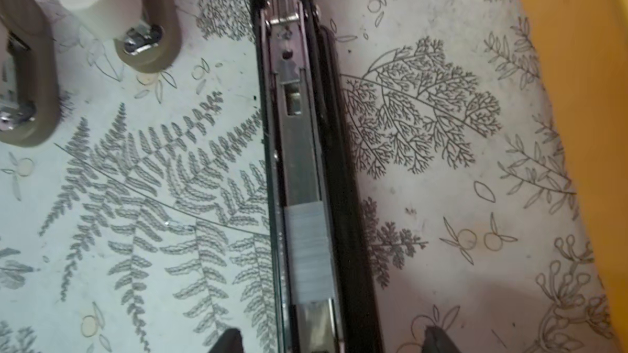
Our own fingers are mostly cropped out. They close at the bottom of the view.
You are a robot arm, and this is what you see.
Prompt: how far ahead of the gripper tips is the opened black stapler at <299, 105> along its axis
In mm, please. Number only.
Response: 49

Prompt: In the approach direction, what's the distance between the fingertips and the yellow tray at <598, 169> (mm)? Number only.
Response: 25

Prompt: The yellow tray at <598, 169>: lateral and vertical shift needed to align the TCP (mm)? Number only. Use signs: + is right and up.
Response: 77, 37

